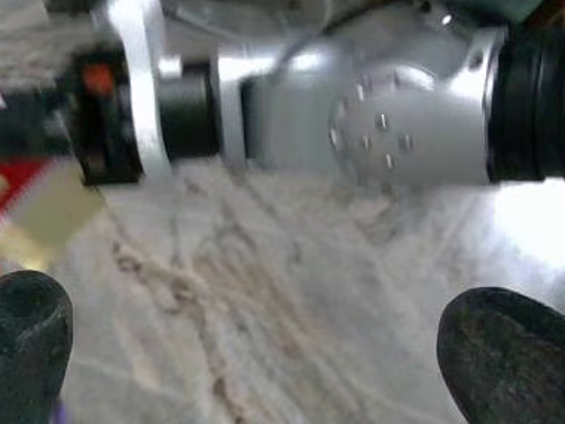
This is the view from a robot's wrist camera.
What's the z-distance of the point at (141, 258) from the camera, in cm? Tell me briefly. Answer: Maybe 103.7 cm.
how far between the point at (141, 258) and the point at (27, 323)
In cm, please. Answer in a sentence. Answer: The distance is about 98.7 cm.
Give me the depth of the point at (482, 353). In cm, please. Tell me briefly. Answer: 9.2 cm.
